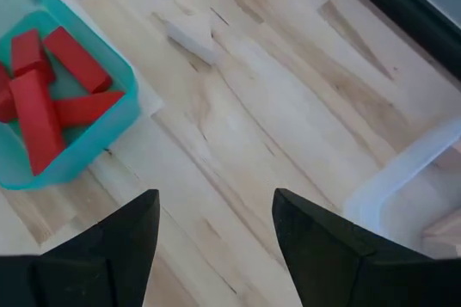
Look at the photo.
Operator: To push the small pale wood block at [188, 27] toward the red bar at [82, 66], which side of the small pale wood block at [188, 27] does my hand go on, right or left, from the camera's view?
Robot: right
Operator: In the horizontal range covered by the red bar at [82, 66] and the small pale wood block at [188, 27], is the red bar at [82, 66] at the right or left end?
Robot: left
